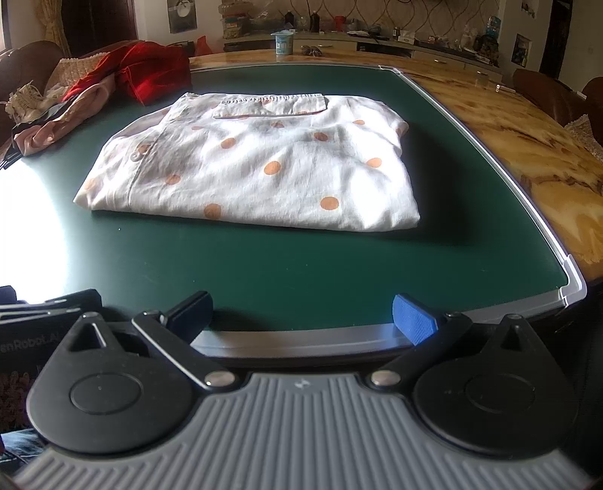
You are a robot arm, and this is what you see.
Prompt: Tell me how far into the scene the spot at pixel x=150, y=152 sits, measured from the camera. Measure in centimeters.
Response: 22 centimeters.

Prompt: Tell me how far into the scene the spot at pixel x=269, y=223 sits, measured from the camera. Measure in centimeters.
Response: 20 centimeters.

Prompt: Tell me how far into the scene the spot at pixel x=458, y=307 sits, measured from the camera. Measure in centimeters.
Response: 16 centimeters.

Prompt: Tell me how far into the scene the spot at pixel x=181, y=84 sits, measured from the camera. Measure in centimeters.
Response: 41 centimeters.

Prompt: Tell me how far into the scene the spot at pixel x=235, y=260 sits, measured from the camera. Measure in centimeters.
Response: 18 centimeters.

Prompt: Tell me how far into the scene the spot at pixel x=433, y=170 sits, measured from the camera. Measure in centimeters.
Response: 26 centimeters.

